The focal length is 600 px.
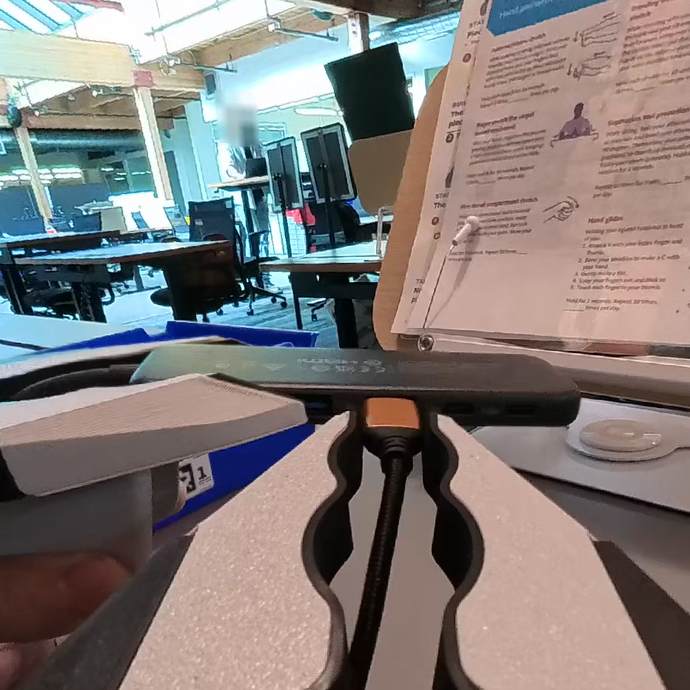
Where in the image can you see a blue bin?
(253,469)

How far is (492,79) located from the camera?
18.34 inches

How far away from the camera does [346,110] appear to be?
7.006 feet

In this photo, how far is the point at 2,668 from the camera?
0.165 meters

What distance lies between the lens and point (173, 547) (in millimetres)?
89

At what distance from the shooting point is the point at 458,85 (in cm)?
48.8

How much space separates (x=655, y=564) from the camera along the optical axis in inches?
11.98

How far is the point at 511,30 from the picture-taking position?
467mm

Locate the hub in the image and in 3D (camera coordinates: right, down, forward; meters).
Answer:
(359, 374), at (0.004, 0.010, 0.161)

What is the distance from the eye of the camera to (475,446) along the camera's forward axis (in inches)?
4.51

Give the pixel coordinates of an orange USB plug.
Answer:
(392,413)

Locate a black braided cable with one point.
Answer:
[371, 594]
